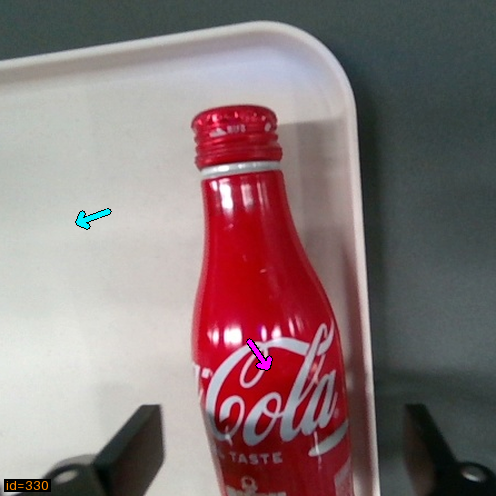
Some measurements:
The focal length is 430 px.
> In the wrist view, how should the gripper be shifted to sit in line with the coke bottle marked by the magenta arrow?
2 mm left; 25 mm up
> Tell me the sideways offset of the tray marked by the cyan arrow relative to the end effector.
90 mm left
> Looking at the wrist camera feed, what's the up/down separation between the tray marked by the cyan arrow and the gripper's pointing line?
68 mm up
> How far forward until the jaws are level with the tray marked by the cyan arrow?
40 mm
